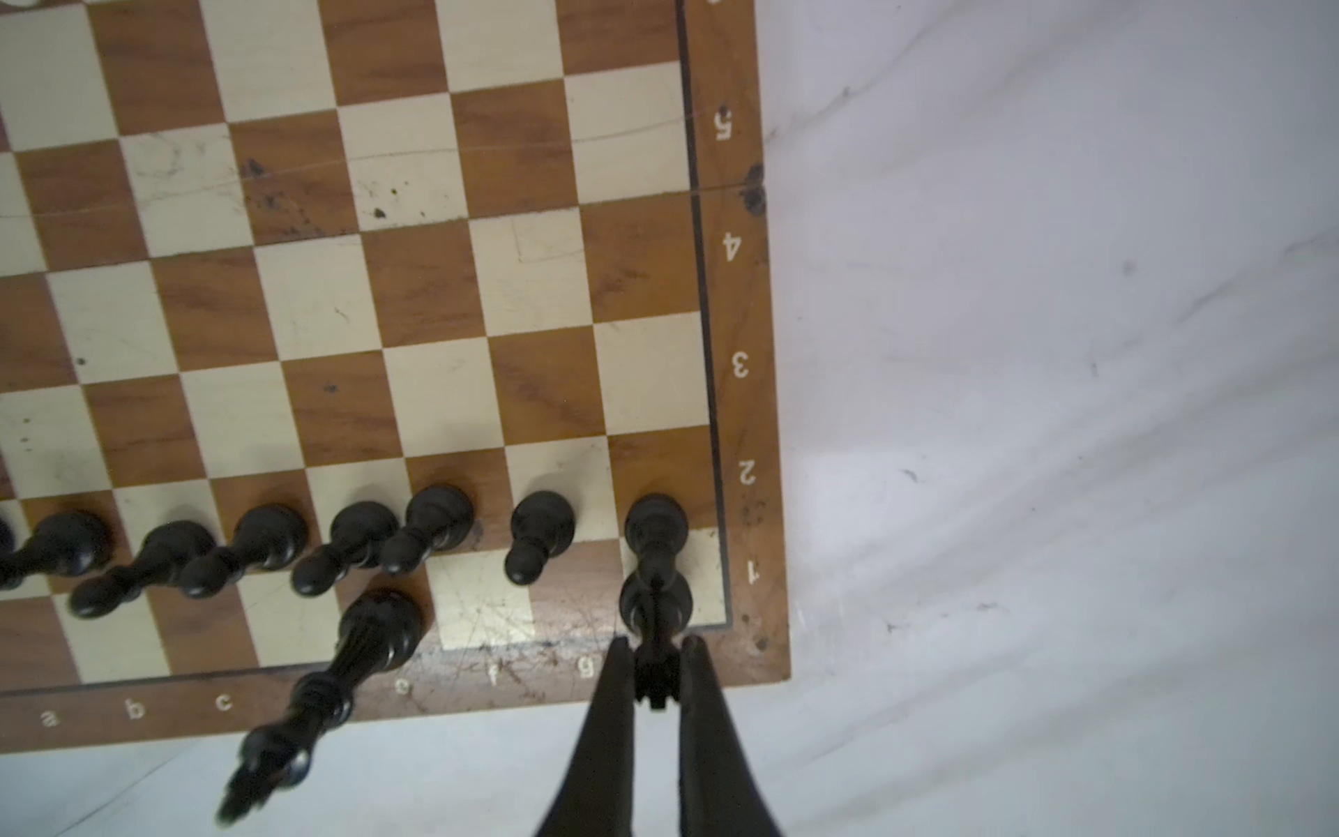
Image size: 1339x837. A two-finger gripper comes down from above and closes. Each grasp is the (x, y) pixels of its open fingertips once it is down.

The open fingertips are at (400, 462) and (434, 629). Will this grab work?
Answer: No

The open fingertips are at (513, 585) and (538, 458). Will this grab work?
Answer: Yes

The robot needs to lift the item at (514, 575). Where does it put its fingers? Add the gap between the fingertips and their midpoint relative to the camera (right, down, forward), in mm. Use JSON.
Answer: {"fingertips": [[487, 525], [593, 546]], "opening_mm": 26, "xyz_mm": [-27, 32, 113]}

